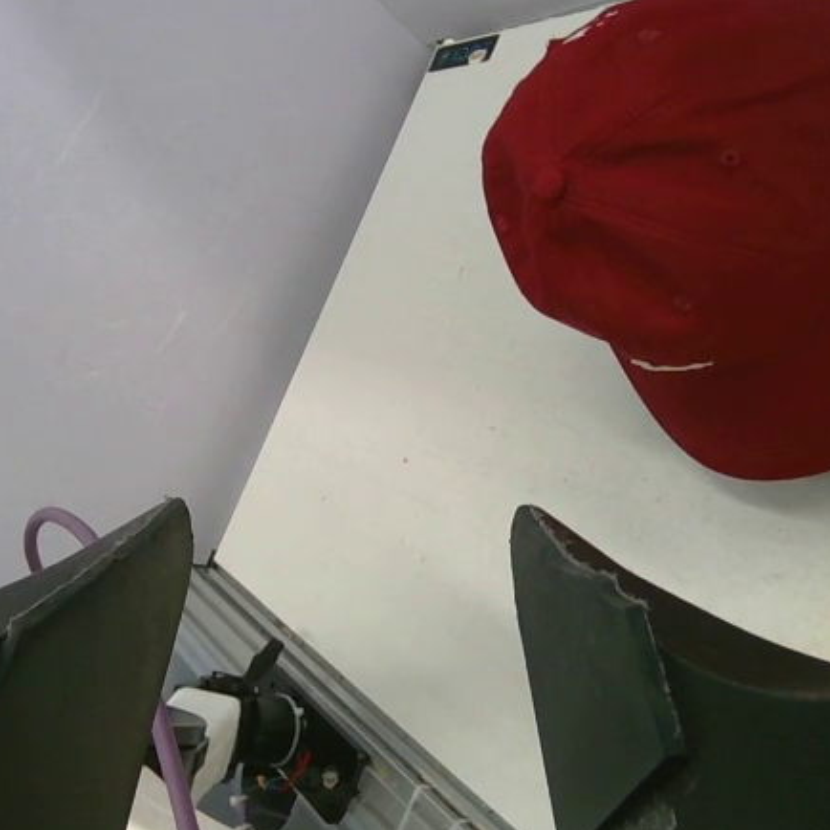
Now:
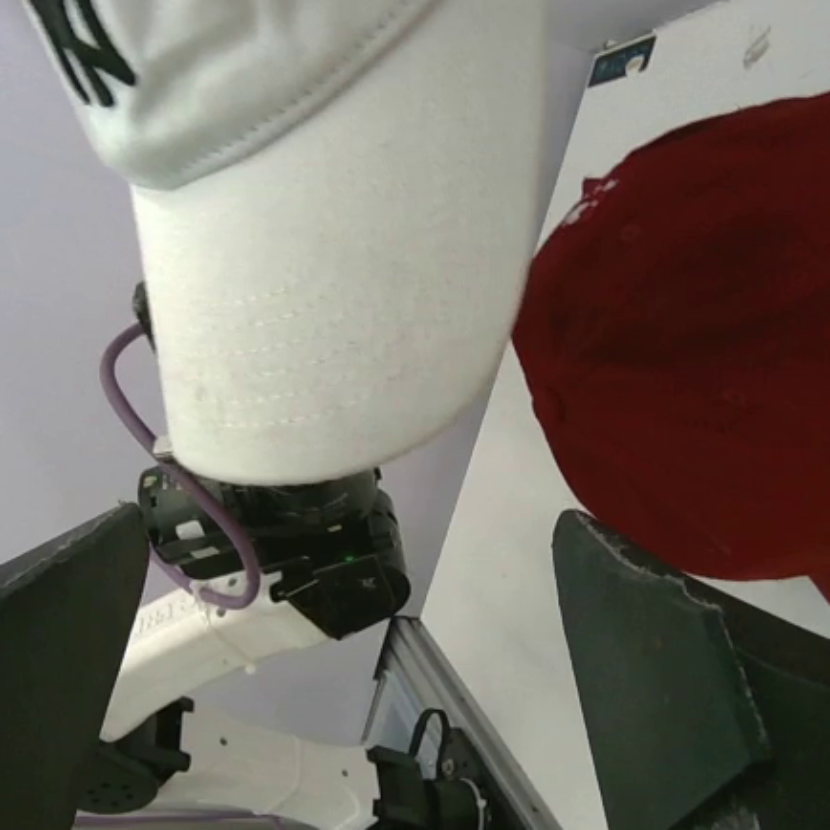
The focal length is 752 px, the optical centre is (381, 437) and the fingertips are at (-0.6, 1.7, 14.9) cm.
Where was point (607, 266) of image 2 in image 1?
[625, 59]
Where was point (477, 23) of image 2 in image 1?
out of view
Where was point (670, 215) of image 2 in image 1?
[680, 24]
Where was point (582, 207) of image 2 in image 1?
[586, 29]
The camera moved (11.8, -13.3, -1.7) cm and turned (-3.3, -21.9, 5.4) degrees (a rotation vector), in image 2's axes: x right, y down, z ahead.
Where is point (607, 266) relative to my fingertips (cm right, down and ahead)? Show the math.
Match in image 1: (625, 59)
Lens distortion: small
Corrected for the turn = (625, 59) rotated by (3.3, 21.9, -5.4) degrees = (972, -137)
Shift in y = -137 - 266 = -403 px
Pixels from centre = -137 - 437 = -574 px
Depth = (focal length * move down - pixels from centre * move ahead) / shift = (752 * (-13.3) - (-574) * (-1.7)) / (-403) = (-10001.6 - 975.8) / (-403) = -10977.4 / (-403) = 27.2 cm
Right of the camera = (x - centre x) * depth / focal length = (607 - 381) * 27.2 / 752 = 8.2 cm
Down from the camera = (y - centre y) * depth / focal length = (266 - 437) * 27.2 / 752 = -6.2 cm
From the fingertips = (right, down, depth) - fingertips = (8.2, -6.2, 27.2) - (-0.6, 1.7, 14.9) = (8.8, -7.9, 12.3) cm
If I closed now, would that point be between the fingertips? no
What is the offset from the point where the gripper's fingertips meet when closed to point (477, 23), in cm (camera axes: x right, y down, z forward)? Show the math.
Match in image 1: out of view, so can't triangulate
Depth by eye ~ 15.2 cm
Right of the camera = (x - centre x) * depth / focal length = (477 - 381) * 15.2 / 752 = 1.9 cm
Down from the camera = (y - centre y) * depth / focal length = (23 - 437) * 15.2 / 752 = -8.4 cm
From the fingertips = (right, down, depth) - fingertips = (1.9, -8.4, 15.2) - (-0.6, 1.7, 14.9) = (2.5, -10.1, 0.3) cm
If I closed now, would that point be between the fingertips? no
